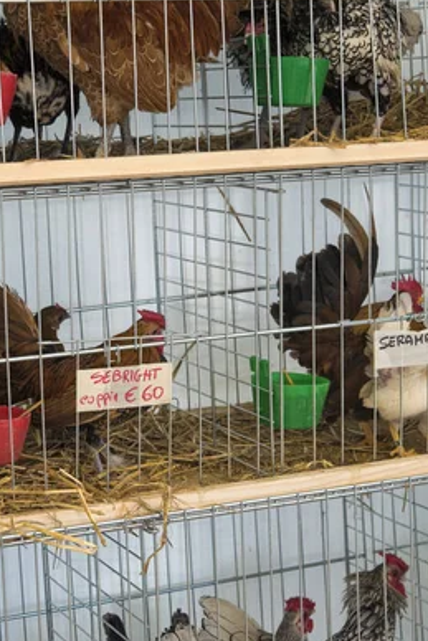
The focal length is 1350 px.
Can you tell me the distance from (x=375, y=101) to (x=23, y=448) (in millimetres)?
778

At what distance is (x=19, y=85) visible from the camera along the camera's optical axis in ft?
6.93

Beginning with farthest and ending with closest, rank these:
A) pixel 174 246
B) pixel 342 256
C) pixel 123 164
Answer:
pixel 174 246, pixel 342 256, pixel 123 164

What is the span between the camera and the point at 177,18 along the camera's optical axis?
205 centimetres

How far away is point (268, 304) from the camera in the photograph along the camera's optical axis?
2.16 m

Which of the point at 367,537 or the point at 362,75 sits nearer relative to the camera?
the point at 362,75

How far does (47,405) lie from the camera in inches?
79.7

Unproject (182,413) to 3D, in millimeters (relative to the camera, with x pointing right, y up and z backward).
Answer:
(-55, -165, -2386)

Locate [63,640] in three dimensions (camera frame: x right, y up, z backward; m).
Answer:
(-0.28, -0.60, -2.52)

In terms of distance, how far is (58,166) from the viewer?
185 cm

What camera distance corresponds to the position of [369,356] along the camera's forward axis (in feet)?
7.34

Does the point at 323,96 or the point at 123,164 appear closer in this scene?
the point at 123,164

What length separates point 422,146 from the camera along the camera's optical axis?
6.83 feet

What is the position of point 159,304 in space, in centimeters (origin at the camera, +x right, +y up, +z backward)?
(-10, 3, -259)

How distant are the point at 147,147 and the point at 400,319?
50cm

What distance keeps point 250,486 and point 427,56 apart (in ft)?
3.17

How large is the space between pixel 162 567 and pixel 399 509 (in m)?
0.53

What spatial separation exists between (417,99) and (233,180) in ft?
1.32

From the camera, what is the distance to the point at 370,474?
211 cm

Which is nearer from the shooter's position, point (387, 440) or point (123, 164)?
point (123, 164)

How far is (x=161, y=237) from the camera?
2.63 m

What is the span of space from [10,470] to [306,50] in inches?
31.4

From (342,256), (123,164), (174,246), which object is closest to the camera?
(123,164)
